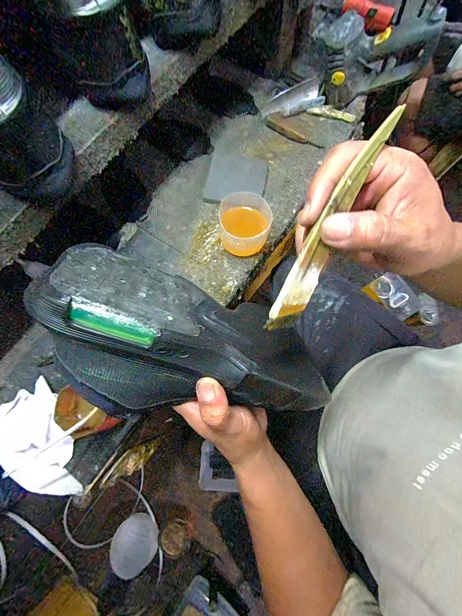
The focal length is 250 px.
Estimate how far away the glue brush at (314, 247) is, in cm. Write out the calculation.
Edge pixels: (397, 106), (287, 324)
Real size parallel to the image plane ≈ 15.2 cm
Size in the image = √((397 - 287)² + (324 - 106)²) = 244 px
Distance from the camera = focal length × real size / size in the image = 250 × 15.2 / 244 = 15.6 cm
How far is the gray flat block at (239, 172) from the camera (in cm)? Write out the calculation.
Edge pixels: (207, 176), (267, 176)
Real size parallel to the image plane ≈ 12.8 cm
Size in the image = 267 - 207 = 60 px
Distance from the camera = focal length × real size / size in the image = 250 × 12.8 / 60 = 53.3 cm
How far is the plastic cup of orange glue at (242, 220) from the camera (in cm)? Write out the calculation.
Edge pixels: (244, 191), (244, 257)
Real size parallel to the image plane ≈ 12.3 cm
Size in the image = 257 - 191 = 66 px
Distance from the camera = focal length × real size / size in the image = 250 × 12.3 / 66 = 46.6 cm
